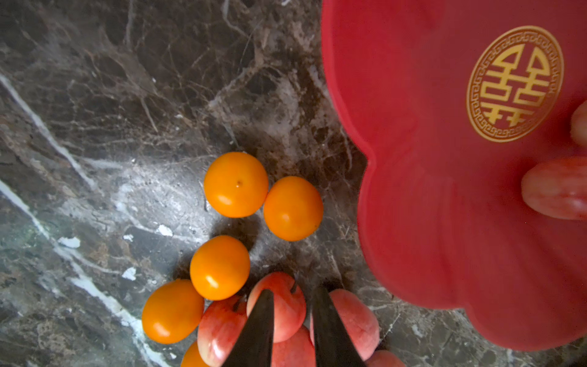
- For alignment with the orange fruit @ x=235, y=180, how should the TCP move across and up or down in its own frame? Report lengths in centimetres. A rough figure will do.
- Left 3 centimetres and up 5 centimetres.
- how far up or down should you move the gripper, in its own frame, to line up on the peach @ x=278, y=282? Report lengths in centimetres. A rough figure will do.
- Down 2 centimetres.
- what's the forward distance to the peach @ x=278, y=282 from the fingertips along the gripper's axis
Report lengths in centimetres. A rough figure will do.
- 3 centimetres.
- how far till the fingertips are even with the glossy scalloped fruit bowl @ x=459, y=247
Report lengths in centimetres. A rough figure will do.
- 3 centimetres.
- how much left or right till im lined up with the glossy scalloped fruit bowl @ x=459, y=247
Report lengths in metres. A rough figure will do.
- Right 0.09 metres.
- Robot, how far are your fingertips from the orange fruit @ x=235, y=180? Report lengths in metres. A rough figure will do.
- 0.06 metres.
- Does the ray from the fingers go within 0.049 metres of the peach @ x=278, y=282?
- Yes.
